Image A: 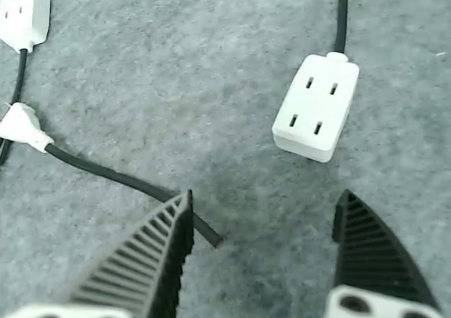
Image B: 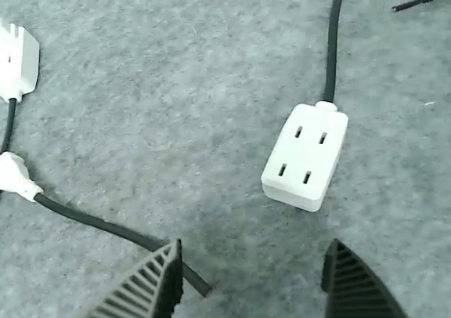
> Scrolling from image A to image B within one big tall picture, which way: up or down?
up
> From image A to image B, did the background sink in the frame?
yes
